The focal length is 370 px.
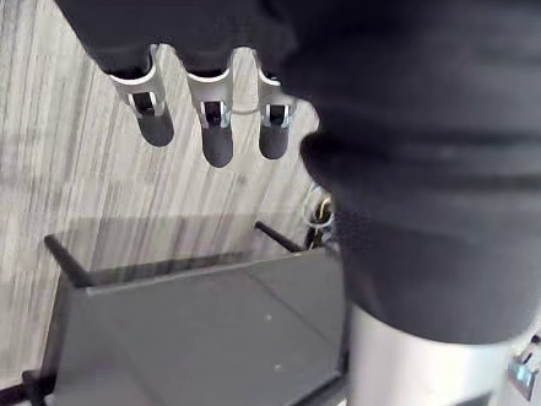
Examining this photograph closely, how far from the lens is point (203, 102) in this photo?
0.144 meters

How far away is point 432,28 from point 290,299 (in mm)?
781

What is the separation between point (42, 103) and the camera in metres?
0.643

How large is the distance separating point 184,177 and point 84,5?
2.909 ft

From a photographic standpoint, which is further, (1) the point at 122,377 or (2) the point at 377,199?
(1) the point at 122,377

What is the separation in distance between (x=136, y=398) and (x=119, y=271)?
1.653 ft

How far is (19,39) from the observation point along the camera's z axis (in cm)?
57.6

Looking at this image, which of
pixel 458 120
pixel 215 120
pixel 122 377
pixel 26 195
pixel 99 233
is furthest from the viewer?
pixel 99 233

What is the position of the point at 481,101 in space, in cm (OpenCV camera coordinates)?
(2.6, -1.2, 4.6)

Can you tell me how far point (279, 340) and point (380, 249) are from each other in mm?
649

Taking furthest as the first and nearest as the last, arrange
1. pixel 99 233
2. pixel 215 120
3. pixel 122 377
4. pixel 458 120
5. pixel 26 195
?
1. pixel 99 233
2. pixel 26 195
3. pixel 122 377
4. pixel 215 120
5. pixel 458 120

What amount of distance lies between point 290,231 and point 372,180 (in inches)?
54.16

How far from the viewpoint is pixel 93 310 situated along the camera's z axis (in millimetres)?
560

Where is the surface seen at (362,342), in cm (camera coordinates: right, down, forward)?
(1.5, 2.3, 6.0)

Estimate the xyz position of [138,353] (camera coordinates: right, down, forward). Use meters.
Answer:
(-0.183, 0.209, 0.509)

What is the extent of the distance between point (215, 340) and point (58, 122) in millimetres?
482

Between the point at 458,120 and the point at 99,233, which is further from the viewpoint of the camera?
the point at 99,233

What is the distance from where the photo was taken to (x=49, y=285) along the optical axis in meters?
0.817

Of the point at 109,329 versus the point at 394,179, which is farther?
the point at 109,329

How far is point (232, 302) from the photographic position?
2.332 feet

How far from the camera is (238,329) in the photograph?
25.16 inches

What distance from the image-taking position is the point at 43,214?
28.98 inches

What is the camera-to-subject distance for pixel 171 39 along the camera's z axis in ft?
0.266
